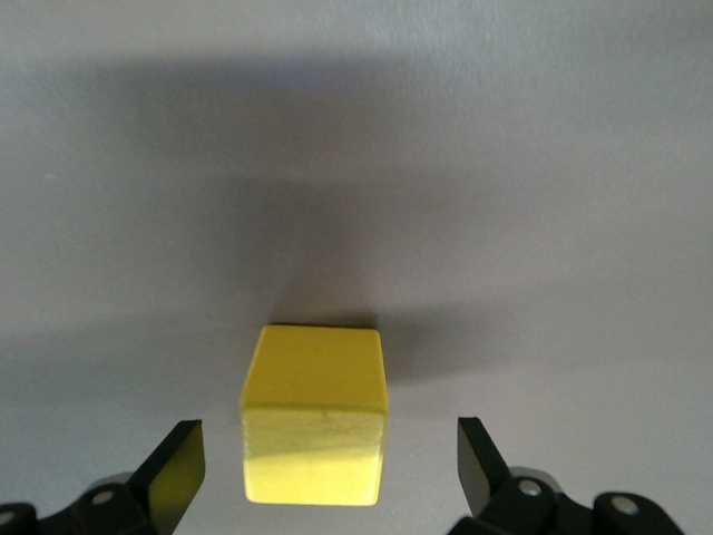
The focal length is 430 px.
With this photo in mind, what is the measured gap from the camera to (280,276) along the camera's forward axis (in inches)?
6.99

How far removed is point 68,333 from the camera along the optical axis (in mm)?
185

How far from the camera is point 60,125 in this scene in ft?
0.50

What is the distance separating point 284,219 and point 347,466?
0.09 metres

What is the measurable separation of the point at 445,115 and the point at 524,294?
8.3 cm

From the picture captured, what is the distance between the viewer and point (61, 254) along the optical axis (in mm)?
170

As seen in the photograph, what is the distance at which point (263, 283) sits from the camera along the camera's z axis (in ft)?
0.59

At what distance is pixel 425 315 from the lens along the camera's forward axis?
0.613 feet

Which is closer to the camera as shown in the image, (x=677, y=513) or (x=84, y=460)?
(x=84, y=460)

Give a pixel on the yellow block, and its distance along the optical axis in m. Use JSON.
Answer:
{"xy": [315, 415], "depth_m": 0.144}

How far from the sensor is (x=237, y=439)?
0.21 m

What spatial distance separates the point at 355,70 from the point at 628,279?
141 mm

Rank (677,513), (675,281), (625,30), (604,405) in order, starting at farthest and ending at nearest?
(677,513) → (604,405) → (675,281) → (625,30)

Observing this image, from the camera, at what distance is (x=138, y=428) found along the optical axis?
207 millimetres

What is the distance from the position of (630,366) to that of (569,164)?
105 millimetres

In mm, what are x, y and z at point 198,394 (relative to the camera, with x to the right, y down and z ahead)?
(-75, 58, 200)

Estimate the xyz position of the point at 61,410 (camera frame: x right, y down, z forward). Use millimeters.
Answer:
(-140, 67, 201)

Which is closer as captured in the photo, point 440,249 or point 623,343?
point 440,249
